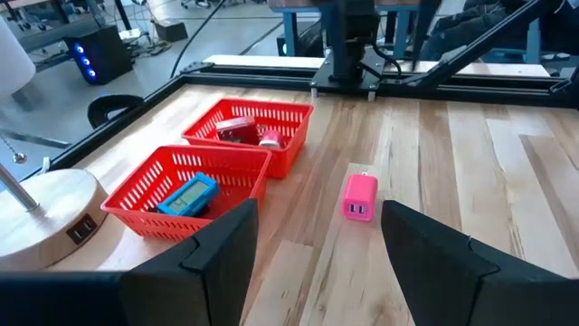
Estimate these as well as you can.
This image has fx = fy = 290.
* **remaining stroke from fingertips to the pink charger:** 18.9 cm
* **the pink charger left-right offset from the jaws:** right 6.3 cm
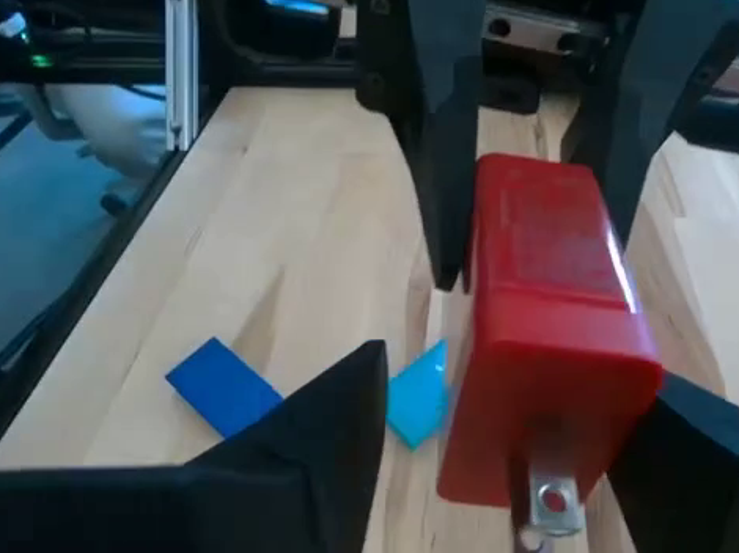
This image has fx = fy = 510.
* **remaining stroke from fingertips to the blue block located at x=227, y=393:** 13.9 cm
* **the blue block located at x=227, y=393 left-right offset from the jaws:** left 13.0 cm
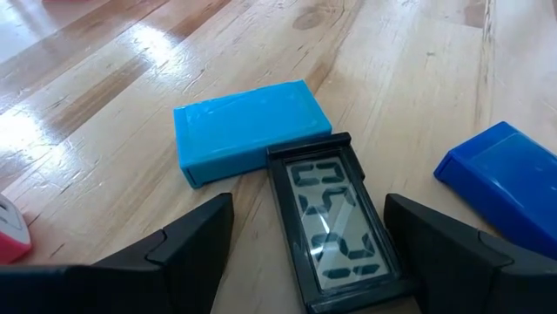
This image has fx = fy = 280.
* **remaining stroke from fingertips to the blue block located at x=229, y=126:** 1.6 cm
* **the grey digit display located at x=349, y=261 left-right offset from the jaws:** right 1.2 cm
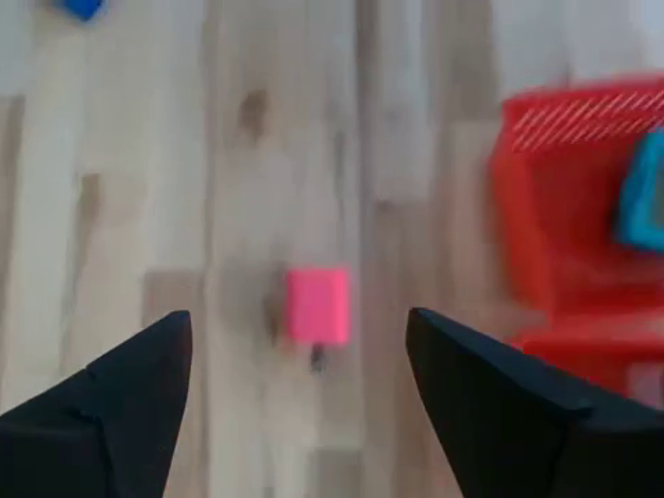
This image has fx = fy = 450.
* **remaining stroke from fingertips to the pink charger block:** 11.3 cm
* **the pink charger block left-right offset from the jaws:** right 1.6 cm
